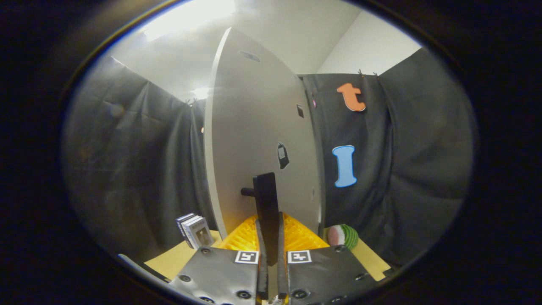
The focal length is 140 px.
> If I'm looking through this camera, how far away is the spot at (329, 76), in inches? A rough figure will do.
About 32 inches from the camera.
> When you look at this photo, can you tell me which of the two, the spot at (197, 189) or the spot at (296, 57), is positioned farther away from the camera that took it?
The spot at (296, 57) is further.
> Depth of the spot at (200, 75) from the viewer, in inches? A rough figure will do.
It's roughly 51 inches from the lens.
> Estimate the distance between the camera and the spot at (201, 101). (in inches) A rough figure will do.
Around 41 inches.
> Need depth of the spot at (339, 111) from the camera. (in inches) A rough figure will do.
The spot at (339, 111) sits about 32 inches away.
